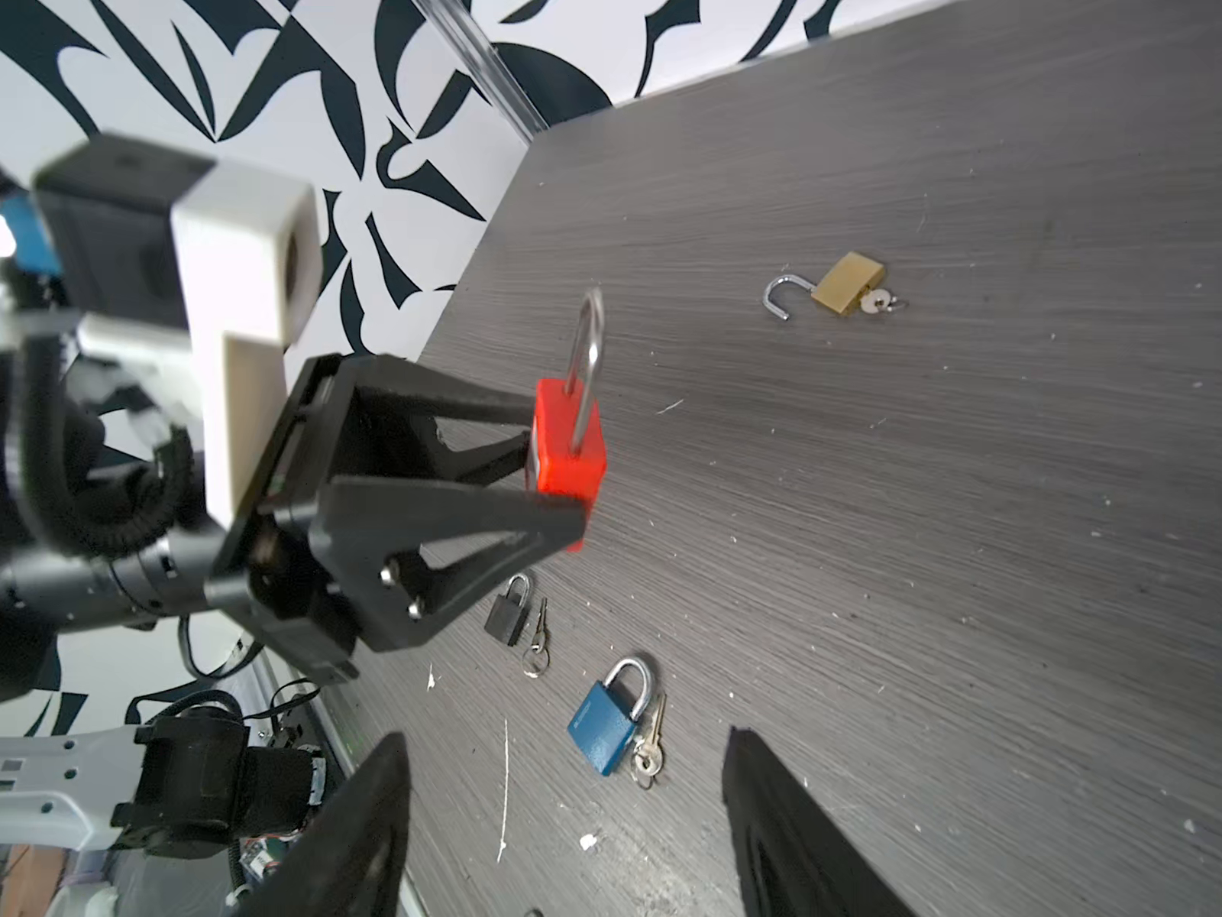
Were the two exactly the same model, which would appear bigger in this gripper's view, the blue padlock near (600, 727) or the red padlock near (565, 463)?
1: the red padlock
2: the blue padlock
1
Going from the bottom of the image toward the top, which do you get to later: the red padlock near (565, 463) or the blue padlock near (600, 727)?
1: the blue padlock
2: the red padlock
2
